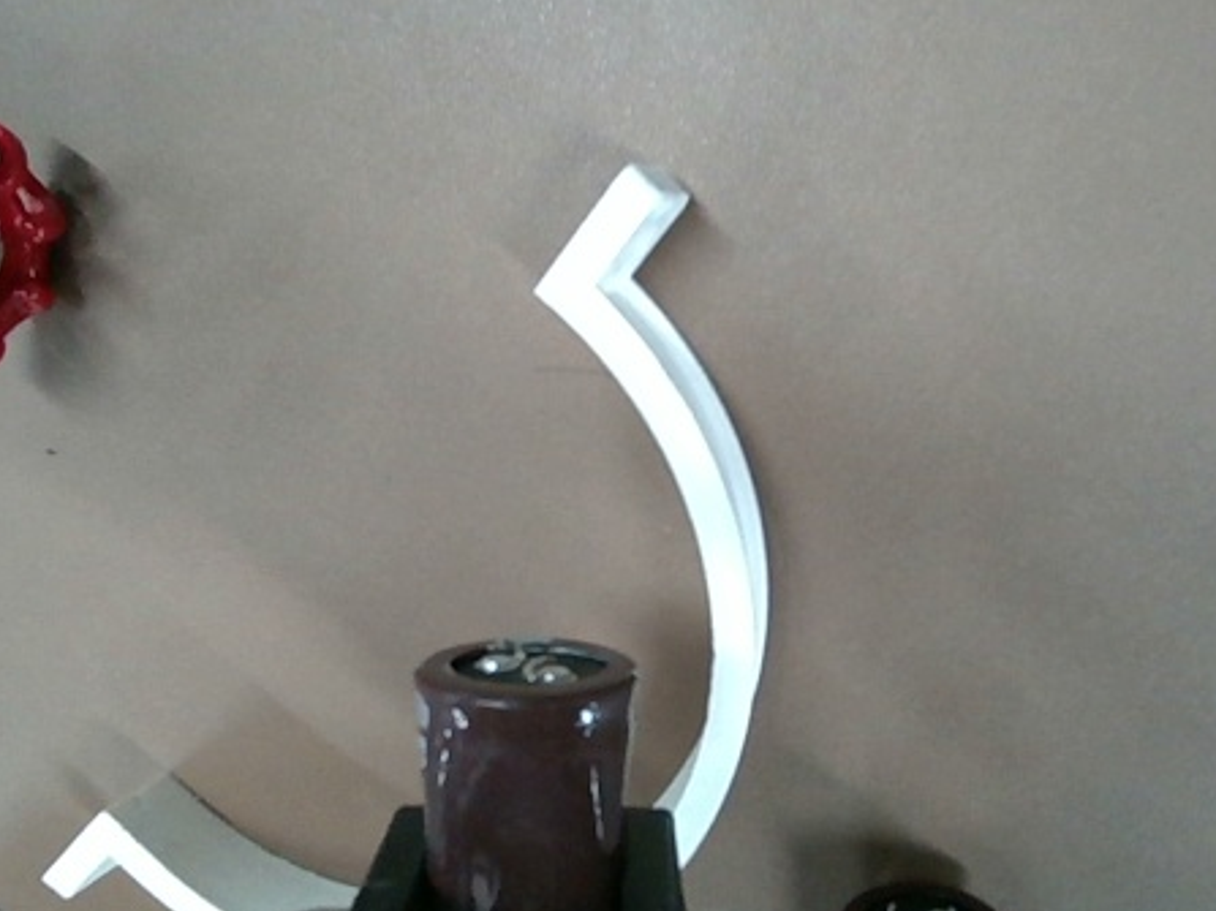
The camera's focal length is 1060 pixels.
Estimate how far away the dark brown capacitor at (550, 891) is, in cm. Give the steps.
Actual size: about 2.4 cm
Edges: (436, 891), (616, 891)
Size in pixels = 616 - 436 = 180 px
Distance = focal length * actual size / size in pixels = 1060 * 2.4 / 180 = 14.1 cm
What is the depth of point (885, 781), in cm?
20.4
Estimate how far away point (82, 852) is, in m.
0.224
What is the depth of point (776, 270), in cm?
18.6
